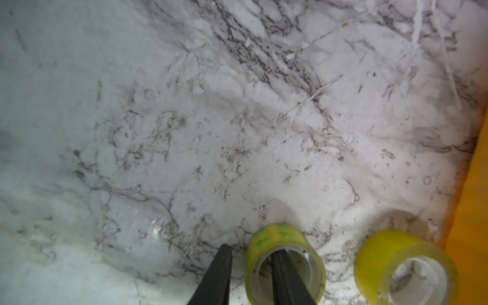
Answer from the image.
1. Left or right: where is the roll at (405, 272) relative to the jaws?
From what I can see, right.
